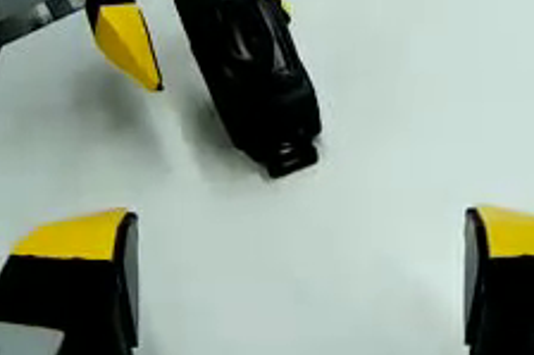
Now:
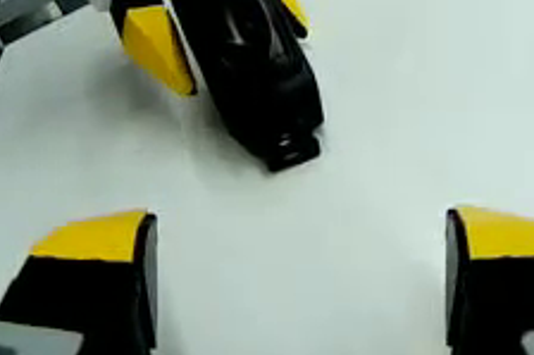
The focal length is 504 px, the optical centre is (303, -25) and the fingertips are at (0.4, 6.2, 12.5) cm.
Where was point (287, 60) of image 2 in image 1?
[289, 74]
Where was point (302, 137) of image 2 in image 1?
[302, 146]
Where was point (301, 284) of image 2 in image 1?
[302, 285]
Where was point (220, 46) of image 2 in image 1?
[225, 58]
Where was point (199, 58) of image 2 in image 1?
[202, 67]
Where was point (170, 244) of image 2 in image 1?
[153, 243]
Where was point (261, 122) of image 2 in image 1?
[261, 131]
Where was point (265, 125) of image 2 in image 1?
[266, 133]
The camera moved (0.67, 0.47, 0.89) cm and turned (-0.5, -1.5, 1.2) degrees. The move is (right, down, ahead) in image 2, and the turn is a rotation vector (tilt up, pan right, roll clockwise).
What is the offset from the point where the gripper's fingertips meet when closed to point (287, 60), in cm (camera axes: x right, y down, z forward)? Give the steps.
In image 1: (289, 74)
Lens distortion: small
Without the rotation = (289, 74) rotated by (0.5, 1.5, -1.2) degrees = (304, 70)
Shift in x = 304 - 287 = 17 px
Pixels from centre = 304 - 303 = 1 px
Depth = (focal length · move right - pixels from centre · move ahead) / shift = (504 · 0.67 - 1 · 0.89) / 17 = (337.68 - 0.89) / 17 = 336.79 / 17 = 19.8 cm
Right of the camera = (x - centre x) · depth / focal length = (287 - 303) · 19.8 / 504 = -0.6 cm
Down from the camera = (y - centre y) · depth / focal length = (60 - (-25)) · 19.8 / 504 = 3.3 cm
Offset = (right, down, depth) - fingertips = (-0.6, 3.3, 19.8) - (0.4, 6.2, 12.5) = (-1.0, -2.9, 7.3) cm
Between the fingers? no
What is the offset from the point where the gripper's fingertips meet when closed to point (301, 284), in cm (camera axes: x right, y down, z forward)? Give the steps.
In image 1: (302, 285)
Lens distortion: noticeable, but triangulation still works here
Without the rotation = (302, 285) rotated by (0.5, 1.5, -1.2) degrees = (322, 279)
Shift in x = 322 - 301 = 21 px
Pixels from centre = 322 - 303 = 19 px
Depth = (focal length · move right - pixels from centre · move ahead) / shift = (504 · 0.67 - 19 · 0.89) / 21 = (337.68 - 16.91) / 21 = 320.77 / 21 = 15.3 cm
Right of the camera ≈ -0.1 cm
Down from the camera ≈ 10.8 cm
Offset = (right, down, depth) - fingertips = (-0.1, 10.8, 15.3) - (0.4, 6.2, 12.5) = (-0.5, 4.6, 2.8) cm
Between the fingers? no
